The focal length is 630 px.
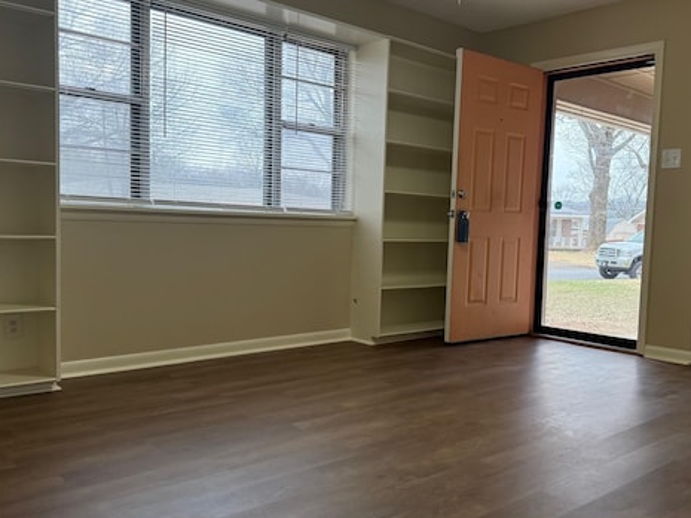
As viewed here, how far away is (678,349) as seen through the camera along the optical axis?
4.16 meters

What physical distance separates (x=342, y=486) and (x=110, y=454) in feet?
2.93

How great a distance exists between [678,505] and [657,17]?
354 cm

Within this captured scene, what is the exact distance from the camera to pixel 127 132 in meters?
3.67

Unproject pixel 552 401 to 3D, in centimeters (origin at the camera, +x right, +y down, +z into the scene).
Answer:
(105, 72, 313)

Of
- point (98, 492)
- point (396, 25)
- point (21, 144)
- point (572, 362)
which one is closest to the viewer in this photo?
point (98, 492)

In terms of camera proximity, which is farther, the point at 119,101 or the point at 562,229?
the point at 562,229

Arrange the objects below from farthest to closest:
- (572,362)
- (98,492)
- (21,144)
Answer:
(572,362), (21,144), (98,492)

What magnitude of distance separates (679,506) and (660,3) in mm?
3595

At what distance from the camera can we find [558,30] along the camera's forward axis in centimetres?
486

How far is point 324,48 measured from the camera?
4523 mm

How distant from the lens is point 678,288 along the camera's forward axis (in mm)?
4158

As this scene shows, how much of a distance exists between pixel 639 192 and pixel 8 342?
4.47 metres

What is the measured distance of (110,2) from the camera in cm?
358

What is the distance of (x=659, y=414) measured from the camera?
9.63 ft

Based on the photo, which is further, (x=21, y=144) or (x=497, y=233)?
(x=497, y=233)

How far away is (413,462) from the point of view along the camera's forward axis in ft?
7.54

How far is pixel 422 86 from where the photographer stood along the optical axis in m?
4.91

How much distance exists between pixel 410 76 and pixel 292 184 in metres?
1.31

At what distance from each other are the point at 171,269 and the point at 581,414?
7.96ft

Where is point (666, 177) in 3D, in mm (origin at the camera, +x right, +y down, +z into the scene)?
(2195, -558, 4217)

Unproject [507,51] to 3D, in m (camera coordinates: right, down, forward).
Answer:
(1.35, -1.73, 5.22)
